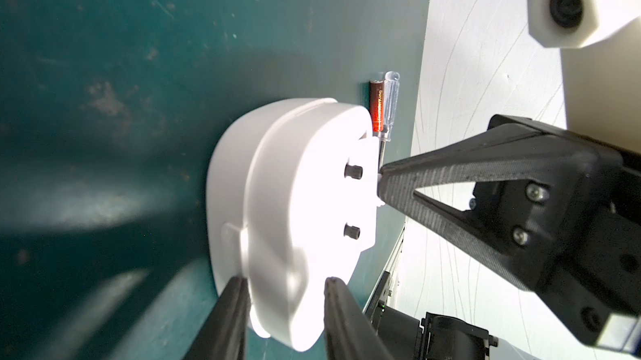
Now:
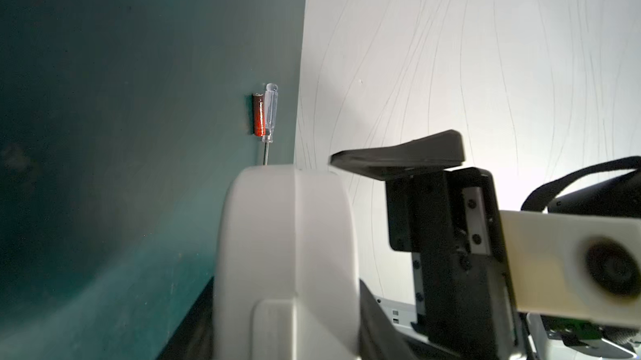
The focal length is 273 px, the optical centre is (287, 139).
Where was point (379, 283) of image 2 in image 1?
[527, 344]
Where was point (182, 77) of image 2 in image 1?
[297, 42]
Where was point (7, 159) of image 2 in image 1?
[97, 97]
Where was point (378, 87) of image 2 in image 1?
[535, 80]
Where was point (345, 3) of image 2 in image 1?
out of view
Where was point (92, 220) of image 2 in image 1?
[191, 194]
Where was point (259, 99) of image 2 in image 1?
[378, 87]
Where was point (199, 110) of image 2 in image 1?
[313, 86]
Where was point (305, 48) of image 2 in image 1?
[428, 39]
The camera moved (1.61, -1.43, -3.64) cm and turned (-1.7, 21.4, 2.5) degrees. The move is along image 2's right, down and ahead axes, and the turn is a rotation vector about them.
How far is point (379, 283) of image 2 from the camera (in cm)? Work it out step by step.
Same point in image 1: (527, 344)
Lens distortion: small, but non-square pixels can throw off triangulation
Depth ≈ 69.8 cm
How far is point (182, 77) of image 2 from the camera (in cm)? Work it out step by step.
Same point in image 1: (297, 42)
Lens distortion: small
Without the rotation = (297, 42) rotated by (1.7, -21.4, -2.5) degrees = (186, 28)
Parallax in y = 28 - 77 = -49 px
Pixels from centre = 28 - 139 = -111 px
Depth = (focal length · move down - pixels from centre · move ahead) / parallax = (273 · (-1.43) - (-111) · (-3.64)) / (-49) = (-390.39 - 404.04) / (-49) = -794.43 / (-49) = 16.2 cm
